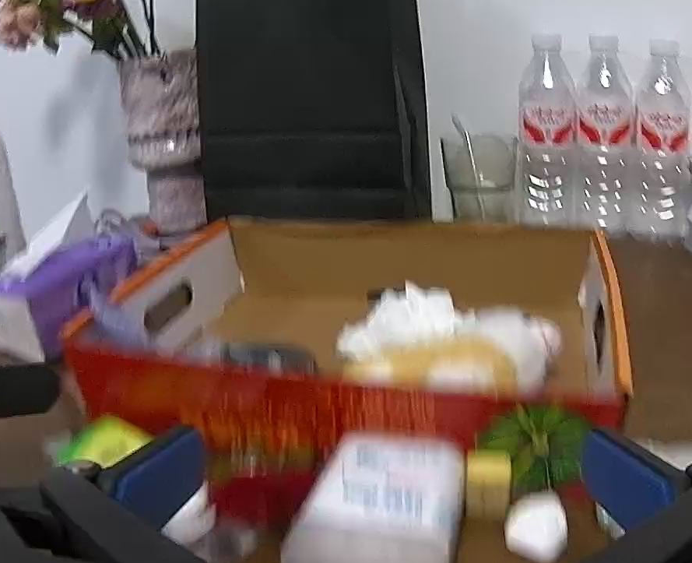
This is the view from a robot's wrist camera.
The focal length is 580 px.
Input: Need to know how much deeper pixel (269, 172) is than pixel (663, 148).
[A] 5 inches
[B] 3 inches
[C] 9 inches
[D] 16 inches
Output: [A] 5 inches
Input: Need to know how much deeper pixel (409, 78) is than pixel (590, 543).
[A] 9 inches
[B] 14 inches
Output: [B] 14 inches
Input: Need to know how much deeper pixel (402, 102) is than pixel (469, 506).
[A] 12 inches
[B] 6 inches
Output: [A] 12 inches
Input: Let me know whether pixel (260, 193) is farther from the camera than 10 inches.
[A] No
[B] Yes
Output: [B] Yes
